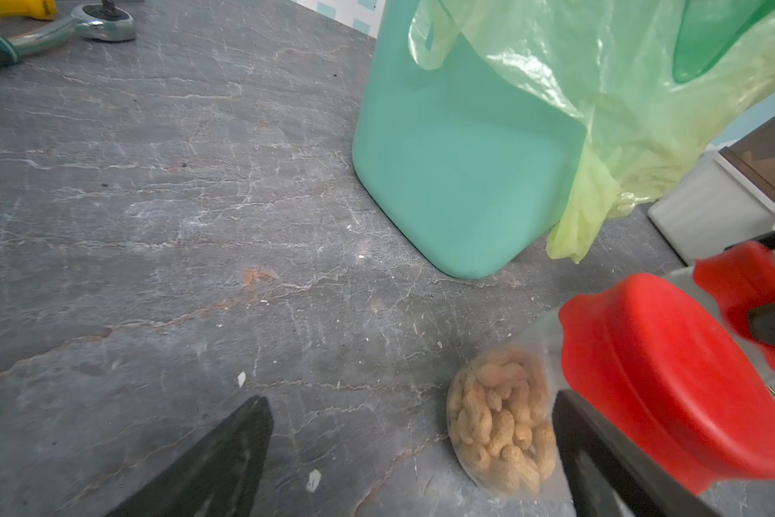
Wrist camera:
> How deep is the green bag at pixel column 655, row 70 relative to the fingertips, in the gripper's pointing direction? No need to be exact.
around 6 cm
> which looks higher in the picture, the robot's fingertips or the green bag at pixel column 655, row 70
the green bag at pixel column 655, row 70
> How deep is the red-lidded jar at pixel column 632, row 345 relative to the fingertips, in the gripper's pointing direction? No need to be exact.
around 1 cm
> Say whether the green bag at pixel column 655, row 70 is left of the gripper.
no
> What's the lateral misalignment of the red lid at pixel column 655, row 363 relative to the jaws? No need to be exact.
8 cm right
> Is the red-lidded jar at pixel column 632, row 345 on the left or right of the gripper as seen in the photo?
right
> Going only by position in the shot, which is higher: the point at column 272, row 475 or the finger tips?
the finger tips
